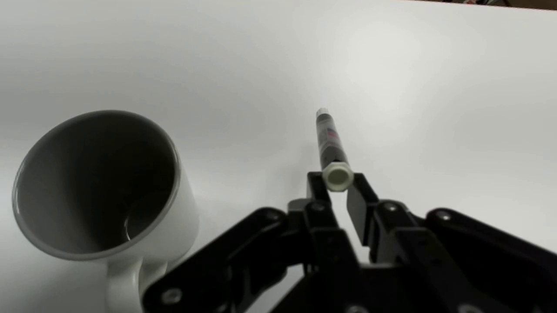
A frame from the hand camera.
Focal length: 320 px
Q: How far is point [107, 15] from me, looking through this camera? [cm]
A: 37.4
Q: Would point [327, 166] be more than 11 centimetres from the camera in this shot?
A: yep
Q: I want to know how far point [139, 64] is from the camera. [cm]
A: 35.3
Q: How far is point [106, 62] from where the picture was taken? [cm]
A: 35.0
Q: How far does point [236, 115] lie from the point of view of this shot? [cm]
A: 33.9
Q: 20 centimetres — is point [189, 135] closer than that to the camera?
A: nope
Q: Depth estimate for point [420, 28], please. [cm]
A: 41.5
